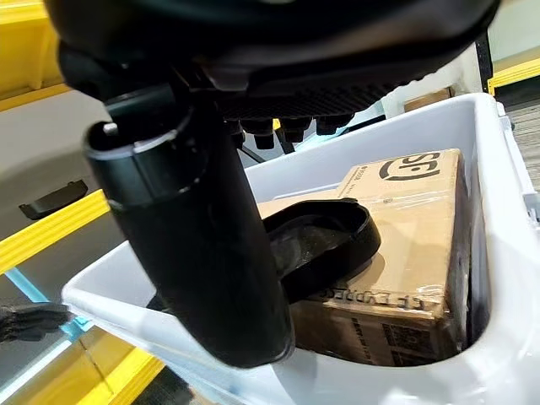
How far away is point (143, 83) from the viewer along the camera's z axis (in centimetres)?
4.9

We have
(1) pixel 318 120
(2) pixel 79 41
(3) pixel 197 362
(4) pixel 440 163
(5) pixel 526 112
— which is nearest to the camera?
(2) pixel 79 41

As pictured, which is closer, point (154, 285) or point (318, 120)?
point (154, 285)

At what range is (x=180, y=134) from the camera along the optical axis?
0.05 meters

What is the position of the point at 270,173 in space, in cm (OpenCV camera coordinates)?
(0.3, -6.8, 46.3)

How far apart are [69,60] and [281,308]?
0.07 metres

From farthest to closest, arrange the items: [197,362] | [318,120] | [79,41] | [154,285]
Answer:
[197,362] > [318,120] > [154,285] > [79,41]

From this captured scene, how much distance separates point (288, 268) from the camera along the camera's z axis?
0.15 m

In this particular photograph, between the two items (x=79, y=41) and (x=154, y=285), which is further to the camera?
(x=154, y=285)

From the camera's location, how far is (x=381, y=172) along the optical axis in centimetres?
26.4

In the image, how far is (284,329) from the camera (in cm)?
7.7

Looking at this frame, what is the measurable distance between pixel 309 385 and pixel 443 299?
76 mm

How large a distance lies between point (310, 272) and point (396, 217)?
100 mm

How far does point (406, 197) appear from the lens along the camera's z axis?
20.6 cm

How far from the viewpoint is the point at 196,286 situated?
61 mm

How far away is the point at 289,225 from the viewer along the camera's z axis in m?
0.20

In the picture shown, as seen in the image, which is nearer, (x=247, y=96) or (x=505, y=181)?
(x=247, y=96)

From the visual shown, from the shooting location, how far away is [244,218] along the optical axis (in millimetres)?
63

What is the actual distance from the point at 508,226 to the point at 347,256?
6.5 centimetres

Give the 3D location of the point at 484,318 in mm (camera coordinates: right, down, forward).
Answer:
(77, 39, 90)

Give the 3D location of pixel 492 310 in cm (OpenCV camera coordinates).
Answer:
(7.1, 3.1, 7.9)

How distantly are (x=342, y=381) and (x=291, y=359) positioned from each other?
1.9 centimetres

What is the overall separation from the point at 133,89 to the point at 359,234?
0.370ft
